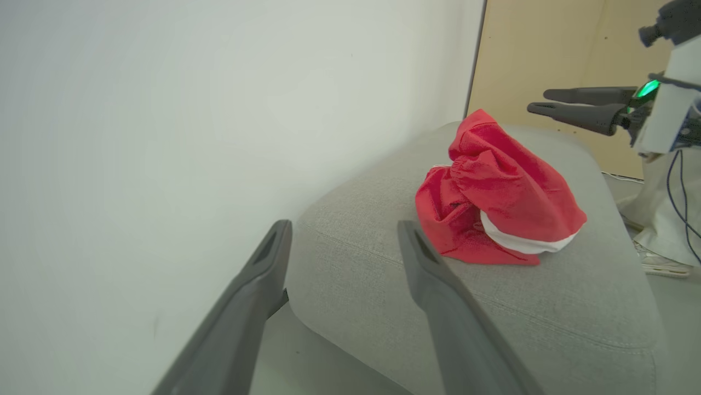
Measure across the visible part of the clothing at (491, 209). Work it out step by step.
True size ≈ 15.4 cm
Endpoints: (453, 257), (536, 156)
Size in the image = √((536 - 453)² + (257 - 156)²) = 131 px
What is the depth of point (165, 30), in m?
0.321
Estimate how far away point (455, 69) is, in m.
1.291
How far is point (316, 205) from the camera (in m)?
0.492
